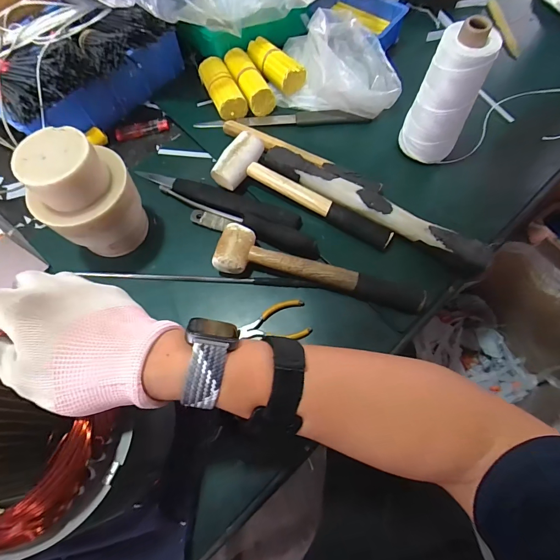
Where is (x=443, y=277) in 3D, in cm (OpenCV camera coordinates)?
(21.1, -0.3, 44.7)

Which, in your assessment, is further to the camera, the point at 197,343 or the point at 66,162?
the point at 66,162

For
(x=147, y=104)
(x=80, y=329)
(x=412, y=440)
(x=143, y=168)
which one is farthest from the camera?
(x=147, y=104)

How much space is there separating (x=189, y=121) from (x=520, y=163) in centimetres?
50.5

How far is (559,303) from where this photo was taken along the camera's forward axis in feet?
2.545

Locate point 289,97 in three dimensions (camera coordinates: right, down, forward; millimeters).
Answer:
(16, -304, 576)

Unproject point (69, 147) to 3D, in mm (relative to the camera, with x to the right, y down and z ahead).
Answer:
(-220, -139, 361)

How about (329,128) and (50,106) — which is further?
(329,128)

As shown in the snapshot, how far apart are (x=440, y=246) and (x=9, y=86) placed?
0.616 metres

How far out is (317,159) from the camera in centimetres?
49.9

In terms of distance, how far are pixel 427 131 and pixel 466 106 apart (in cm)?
5.3

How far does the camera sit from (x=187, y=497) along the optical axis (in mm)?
346

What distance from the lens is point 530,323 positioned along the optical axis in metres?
0.880

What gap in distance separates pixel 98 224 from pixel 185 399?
268 millimetres

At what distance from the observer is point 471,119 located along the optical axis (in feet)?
1.894

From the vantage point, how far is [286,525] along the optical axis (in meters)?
0.989

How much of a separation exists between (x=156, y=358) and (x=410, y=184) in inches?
18.47

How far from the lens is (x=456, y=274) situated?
1.446 feet

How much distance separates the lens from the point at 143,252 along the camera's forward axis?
481 mm

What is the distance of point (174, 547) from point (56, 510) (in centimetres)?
15.3

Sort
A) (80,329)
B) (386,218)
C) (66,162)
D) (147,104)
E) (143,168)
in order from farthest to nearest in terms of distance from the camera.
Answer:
(147,104), (143,168), (386,218), (66,162), (80,329)

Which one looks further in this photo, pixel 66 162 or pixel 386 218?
pixel 386 218

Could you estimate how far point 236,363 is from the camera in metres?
0.223
